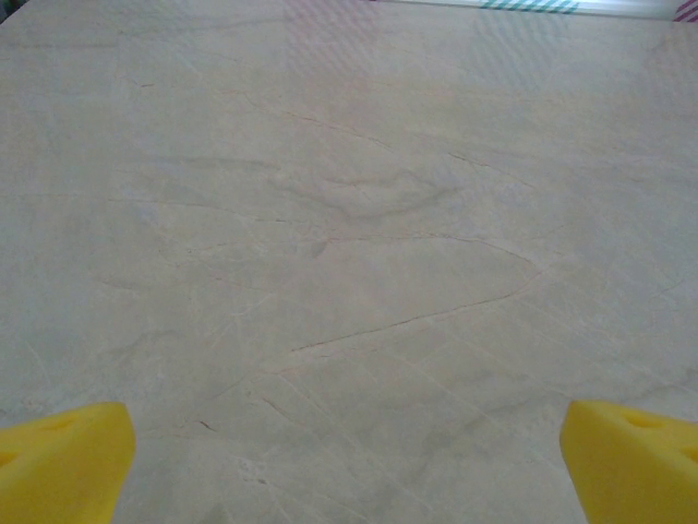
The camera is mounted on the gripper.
What depth does the camera see the spot at pixel (x=507, y=505) at? Answer in centimetres.
13.7
Do you think the spot at pixel (x=468, y=153) or the spot at pixel (x=21, y=348) is closer to the camera?
spot at pixel (x=21, y=348)
How long would a straight line from the spot at pixel (x=21, y=348) to the spot at pixel (x=216, y=241) be? Answer in centimetres.
8.6
